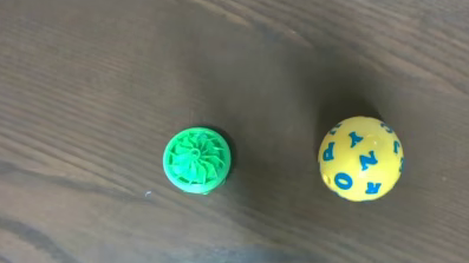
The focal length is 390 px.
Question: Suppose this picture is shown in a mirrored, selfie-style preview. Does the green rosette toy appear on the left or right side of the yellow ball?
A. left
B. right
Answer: B

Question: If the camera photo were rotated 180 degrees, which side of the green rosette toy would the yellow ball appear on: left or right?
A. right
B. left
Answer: B

